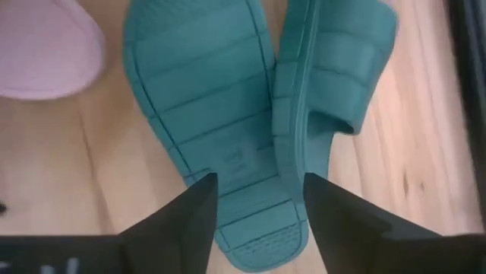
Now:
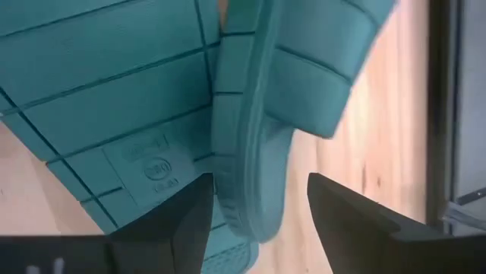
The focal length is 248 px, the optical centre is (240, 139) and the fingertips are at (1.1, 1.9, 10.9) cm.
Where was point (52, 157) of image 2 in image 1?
[170, 145]
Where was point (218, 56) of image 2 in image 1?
[274, 75]
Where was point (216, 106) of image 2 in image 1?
[275, 107]
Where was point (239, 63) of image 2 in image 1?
[289, 78]
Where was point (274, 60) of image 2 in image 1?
[312, 74]
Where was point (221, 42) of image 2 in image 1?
[276, 66]
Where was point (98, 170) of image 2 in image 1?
[198, 153]
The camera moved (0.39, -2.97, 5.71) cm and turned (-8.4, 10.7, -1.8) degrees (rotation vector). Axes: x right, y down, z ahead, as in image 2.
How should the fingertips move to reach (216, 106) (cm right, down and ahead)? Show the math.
Match in image 1: (275, 107)
Lens distortion: small
With the camera's turn undone = (275, 107) rotated by (8.4, -10.7, 1.8) degrees = (230, 70)
Disparity in y = 70 − 106 = -36 px
Pixels from centre = 70 − 139 = -69 px
Depth = (focal length × move down − pixels from centre × move ahead) / disparity = (248 × (-2.97) − (-69) × 5.71) / (-36) = (-736.56 − (-393.99)) / (-36) = -342.57 / (-36) = 9.5 cm
Right of the camera = (x − centre x) × depth / focal length = (216 − 240) × 9.5 / 248 = -0.9 cm
Down from the camera = (y − centre y) × depth / focal length = (106 − 139) × 9.5 / 248 = -1.3 cm
From the fingertips = (right, down, depth) − fingertips = (-0.9, -1.3, 9.5) − (1.1, 1.9, 10.9) = (-2.0, -3.2, -1.4) cm
Between the fingers? no
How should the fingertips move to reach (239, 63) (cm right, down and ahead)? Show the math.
Match in image 1: (289, 78)
Lens distortion: small, but the parallax is too slight for a reliable depth
Depth by eye ≈ 9.6 cm
Right of the camera = (x − centre x) × depth / focal length = (239 − 240) × 9.6 / 248 = 0.0 cm
Down from the camera = (y − centre y) × depth / focal length = (63 − 139) × 9.6 / 248 = -2.9 cm
From the fingertips = (right, down, depth) − fingertips = (0.0, -2.9, 9.6) − (1.1, 1.9, 10.9) = (-1.1, -4.8, -1.3) cm
Between the fingers? no
